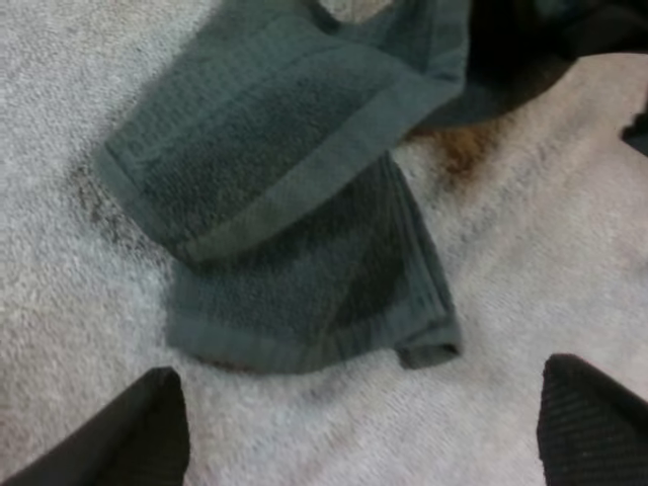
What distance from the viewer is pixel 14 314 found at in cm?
21.3

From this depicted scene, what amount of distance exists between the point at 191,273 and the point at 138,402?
15.3 cm

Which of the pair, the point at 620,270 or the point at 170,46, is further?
the point at 620,270

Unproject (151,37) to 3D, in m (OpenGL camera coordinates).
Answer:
(-0.080, 0.092, -0.265)

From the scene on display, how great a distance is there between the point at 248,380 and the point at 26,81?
0.143 meters

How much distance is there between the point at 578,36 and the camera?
0.907ft

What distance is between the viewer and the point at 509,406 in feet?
0.977

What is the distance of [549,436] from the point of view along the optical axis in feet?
0.321

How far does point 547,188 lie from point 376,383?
161 mm

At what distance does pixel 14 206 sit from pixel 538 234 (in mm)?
253

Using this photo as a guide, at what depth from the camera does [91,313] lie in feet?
0.735

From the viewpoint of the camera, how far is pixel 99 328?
224 millimetres

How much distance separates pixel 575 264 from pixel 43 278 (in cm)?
26.8

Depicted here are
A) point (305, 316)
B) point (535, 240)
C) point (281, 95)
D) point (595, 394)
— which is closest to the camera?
point (595, 394)

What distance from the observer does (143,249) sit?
23.9 centimetres

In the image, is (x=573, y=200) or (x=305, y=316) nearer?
(x=305, y=316)

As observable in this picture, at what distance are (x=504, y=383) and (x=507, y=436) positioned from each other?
2.5cm

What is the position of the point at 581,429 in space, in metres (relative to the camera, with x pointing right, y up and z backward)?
(0.034, -0.025, -0.087)

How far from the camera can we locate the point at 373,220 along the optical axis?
0.264 metres

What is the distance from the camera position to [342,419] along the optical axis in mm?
256

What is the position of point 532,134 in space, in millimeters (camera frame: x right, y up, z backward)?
(112, 69, -357)

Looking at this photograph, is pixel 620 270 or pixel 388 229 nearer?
pixel 388 229

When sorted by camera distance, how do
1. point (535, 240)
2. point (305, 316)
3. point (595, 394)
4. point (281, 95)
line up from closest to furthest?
point (595, 394), point (281, 95), point (305, 316), point (535, 240)
